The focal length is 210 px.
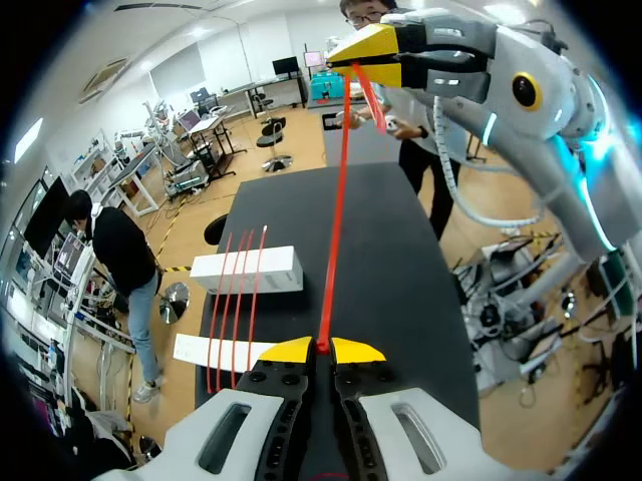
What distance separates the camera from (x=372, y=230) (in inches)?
24.22

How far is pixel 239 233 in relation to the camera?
678 mm

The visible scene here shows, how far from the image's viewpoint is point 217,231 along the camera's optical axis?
0.93 metres

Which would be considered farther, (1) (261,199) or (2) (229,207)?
(2) (229,207)

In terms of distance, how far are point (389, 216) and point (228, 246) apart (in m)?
0.51

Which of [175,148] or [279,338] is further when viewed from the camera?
[175,148]

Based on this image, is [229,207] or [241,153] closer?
[229,207]

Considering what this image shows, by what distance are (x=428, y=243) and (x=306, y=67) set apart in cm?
452.7

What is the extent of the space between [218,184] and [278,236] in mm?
2236

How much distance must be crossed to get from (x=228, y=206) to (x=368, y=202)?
1.83m

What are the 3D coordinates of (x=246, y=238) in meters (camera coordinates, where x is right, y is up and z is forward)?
(-0.259, 0.029, 0.660)

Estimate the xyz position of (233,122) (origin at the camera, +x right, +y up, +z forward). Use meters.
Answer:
(-2.101, 2.850, 3.895)

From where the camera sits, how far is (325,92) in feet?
4.88

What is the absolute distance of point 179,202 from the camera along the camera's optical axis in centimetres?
229.2

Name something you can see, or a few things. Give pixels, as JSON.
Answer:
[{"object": "red tape", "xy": [340, 201]}]

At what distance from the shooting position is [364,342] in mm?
433

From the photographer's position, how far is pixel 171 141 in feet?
6.45

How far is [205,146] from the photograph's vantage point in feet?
6.80
